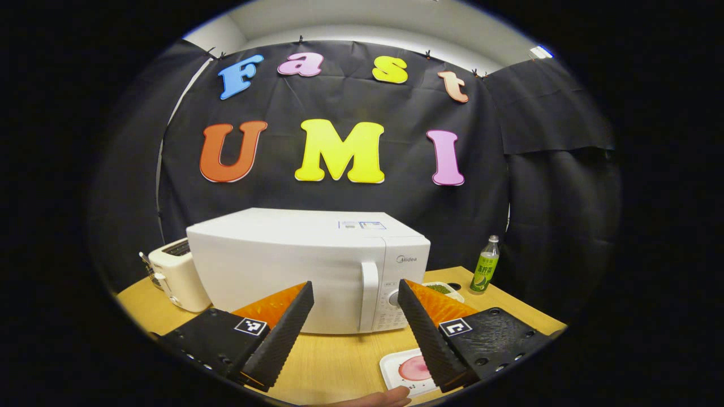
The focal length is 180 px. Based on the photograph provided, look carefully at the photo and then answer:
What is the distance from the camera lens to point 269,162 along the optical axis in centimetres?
60.5

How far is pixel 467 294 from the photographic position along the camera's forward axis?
0.42 metres

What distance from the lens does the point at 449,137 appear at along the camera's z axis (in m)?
0.72

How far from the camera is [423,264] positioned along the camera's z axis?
0.25 meters

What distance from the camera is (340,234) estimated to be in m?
0.28

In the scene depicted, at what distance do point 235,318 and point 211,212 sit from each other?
0.74 metres

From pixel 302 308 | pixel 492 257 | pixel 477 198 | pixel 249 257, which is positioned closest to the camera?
pixel 302 308

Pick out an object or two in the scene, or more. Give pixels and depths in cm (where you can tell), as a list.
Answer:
- wooden table (339,362)
- white toaster (176,275)
- white microwave (283,266): 22.5 cm
- white tray (416,368)
- vertical handle (368,294): 22.7 cm

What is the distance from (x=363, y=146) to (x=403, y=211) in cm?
33.5

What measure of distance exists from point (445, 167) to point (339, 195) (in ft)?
1.62

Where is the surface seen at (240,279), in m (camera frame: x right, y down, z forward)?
(-0.190, 0.131, 0.219)

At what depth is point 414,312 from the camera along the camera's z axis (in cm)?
9.5

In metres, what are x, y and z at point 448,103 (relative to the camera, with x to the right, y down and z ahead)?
(0.469, -0.623, 0.724)

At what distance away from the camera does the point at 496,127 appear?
0.75m

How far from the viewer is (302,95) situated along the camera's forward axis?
61.1 centimetres

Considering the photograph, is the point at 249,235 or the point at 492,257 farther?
the point at 492,257

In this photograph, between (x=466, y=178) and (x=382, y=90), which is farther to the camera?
(x=466, y=178)

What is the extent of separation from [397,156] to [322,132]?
318 mm
